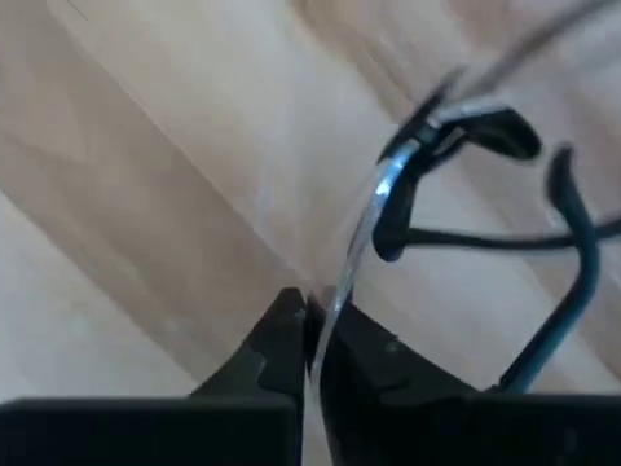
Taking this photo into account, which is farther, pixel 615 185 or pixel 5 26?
pixel 615 185

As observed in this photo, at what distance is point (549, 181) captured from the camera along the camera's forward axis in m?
0.14

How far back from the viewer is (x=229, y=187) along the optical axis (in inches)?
4.88

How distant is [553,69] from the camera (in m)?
0.14

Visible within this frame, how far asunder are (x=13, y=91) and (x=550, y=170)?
16.5 cm

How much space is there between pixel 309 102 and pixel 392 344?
3.13 inches

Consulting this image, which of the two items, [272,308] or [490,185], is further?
[490,185]

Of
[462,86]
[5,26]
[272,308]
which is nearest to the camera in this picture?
[272,308]

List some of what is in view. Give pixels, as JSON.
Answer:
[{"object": "black hook", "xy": [468, 130]}, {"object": "thin silver strip", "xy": [349, 269]}]

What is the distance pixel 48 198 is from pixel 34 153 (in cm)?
1.3

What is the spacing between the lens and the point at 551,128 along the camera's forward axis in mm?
141

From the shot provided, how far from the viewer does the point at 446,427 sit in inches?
1.90

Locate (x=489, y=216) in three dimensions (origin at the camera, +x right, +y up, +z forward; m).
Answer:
(0.057, 0.005, 0.140)

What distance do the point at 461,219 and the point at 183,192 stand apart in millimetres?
88

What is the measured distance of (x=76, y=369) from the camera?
12.1cm

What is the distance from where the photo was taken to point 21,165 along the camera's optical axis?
11.2 cm

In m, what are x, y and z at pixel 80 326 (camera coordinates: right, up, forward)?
(-0.069, -0.028, 0.120)

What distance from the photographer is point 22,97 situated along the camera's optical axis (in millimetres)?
110
